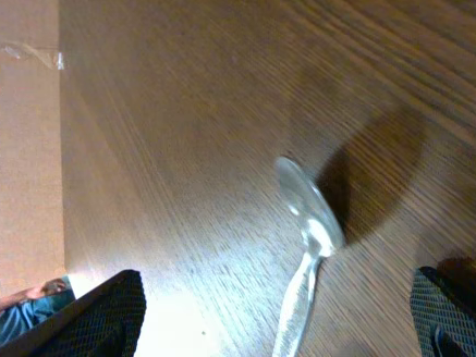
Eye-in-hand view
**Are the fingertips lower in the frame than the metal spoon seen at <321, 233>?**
Yep.

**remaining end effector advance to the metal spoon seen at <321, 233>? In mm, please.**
About 28 mm.

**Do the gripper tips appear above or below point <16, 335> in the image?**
The gripper tips appear above point <16, 335> in the image.

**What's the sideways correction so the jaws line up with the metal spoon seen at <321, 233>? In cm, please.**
Probably 1.5 cm to the right.

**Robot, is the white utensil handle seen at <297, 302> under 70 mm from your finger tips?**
yep

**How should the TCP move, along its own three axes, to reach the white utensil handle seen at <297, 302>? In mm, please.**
It's 7 mm to the right, 41 mm down and 32 mm forward.

